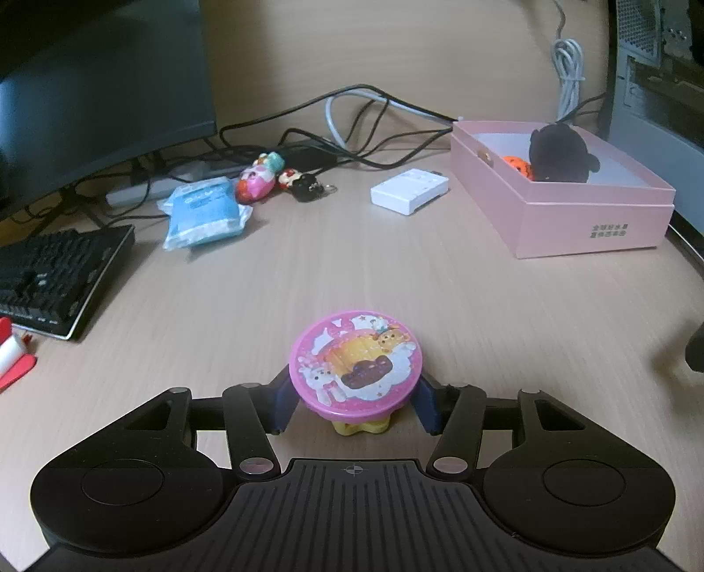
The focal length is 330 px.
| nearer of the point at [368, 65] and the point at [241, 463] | point at [241, 463] |
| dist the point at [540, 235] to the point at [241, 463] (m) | 0.259 |
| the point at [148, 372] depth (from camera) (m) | 0.192 |
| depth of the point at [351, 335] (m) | 0.140 |
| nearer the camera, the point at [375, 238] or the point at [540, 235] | point at [540, 235] |
